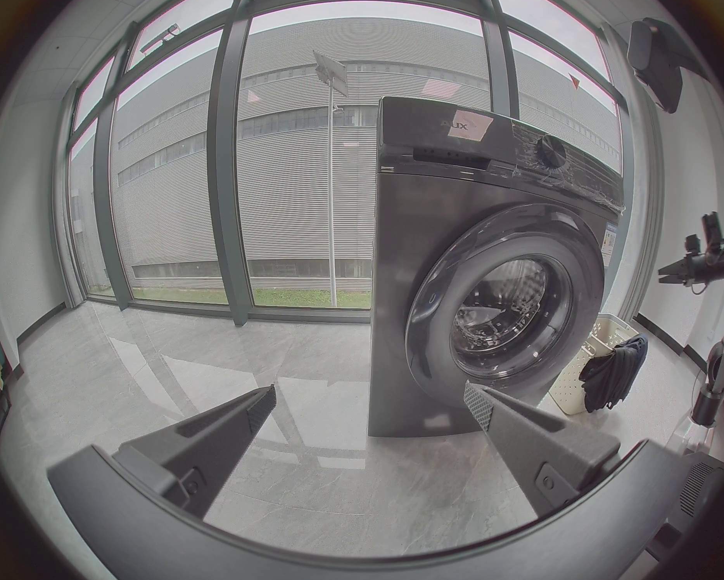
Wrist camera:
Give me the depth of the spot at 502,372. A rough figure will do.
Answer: Roughly 42 centimeters.
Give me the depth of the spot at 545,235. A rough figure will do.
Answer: Roughly 28 centimeters.
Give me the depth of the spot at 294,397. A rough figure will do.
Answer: Roughly 70 centimeters.
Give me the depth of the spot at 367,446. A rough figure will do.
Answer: Roughly 54 centimeters.
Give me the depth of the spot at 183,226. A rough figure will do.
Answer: Roughly 102 centimeters.
